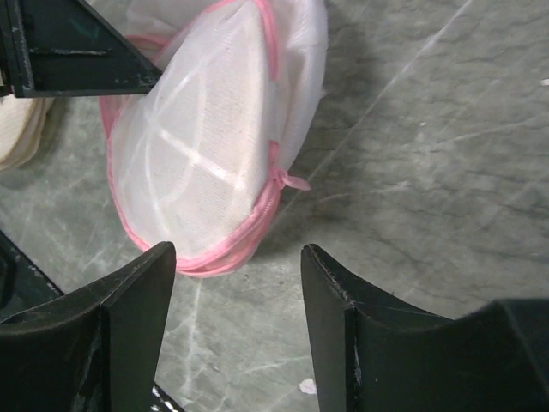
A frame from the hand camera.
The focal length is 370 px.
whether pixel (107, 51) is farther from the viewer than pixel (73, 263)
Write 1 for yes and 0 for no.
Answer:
0
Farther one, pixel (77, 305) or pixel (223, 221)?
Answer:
That's pixel (223, 221).
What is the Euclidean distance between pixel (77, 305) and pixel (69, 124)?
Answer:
roughly 11 inches
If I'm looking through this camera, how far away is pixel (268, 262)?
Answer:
It's about 9 inches away.
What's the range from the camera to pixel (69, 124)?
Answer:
Somewhere near 13 inches.
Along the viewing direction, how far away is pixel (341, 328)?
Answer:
I'd estimate 3 inches.
